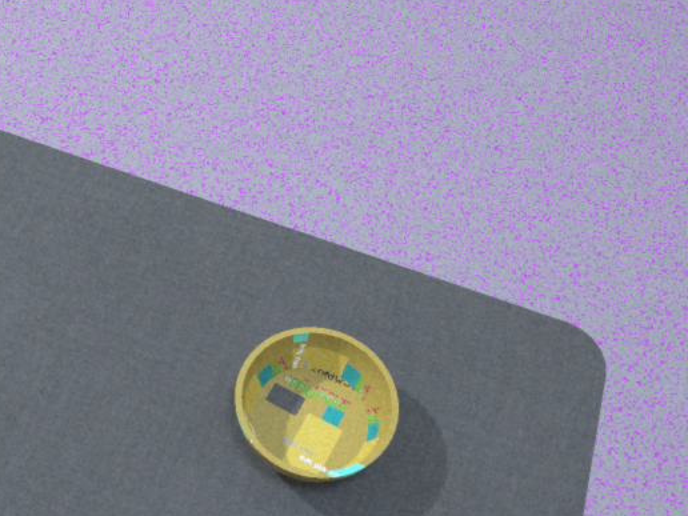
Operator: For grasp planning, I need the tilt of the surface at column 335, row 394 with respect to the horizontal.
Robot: 0°
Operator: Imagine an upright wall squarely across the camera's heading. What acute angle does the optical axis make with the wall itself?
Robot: 35°
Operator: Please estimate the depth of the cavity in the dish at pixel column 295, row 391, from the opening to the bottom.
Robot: 16 millimeters
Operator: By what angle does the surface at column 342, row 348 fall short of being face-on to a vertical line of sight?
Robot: 76°
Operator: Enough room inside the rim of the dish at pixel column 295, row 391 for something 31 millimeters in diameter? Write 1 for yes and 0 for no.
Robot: 1
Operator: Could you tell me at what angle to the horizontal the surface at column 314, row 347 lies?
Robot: 72°
